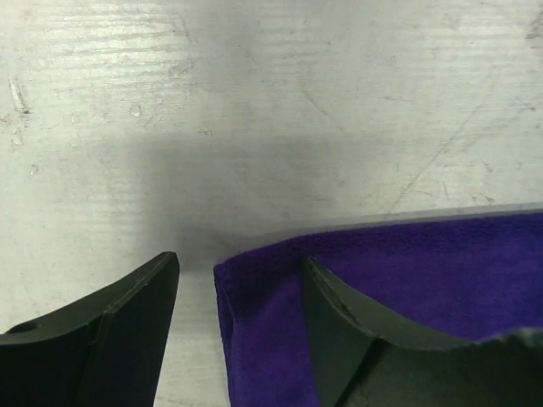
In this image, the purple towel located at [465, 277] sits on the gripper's right.
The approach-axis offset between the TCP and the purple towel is 9 mm.
